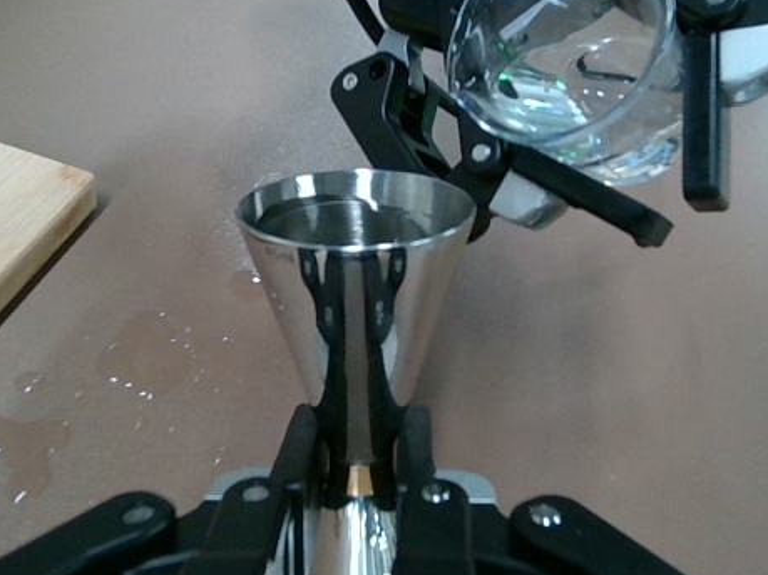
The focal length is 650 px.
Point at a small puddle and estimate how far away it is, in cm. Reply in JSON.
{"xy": [20, 435], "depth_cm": 20.9}
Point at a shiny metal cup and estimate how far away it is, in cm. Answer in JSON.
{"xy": [355, 268], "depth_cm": 10.9}
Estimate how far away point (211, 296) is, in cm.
27.0
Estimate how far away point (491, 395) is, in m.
0.270
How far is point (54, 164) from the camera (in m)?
0.276
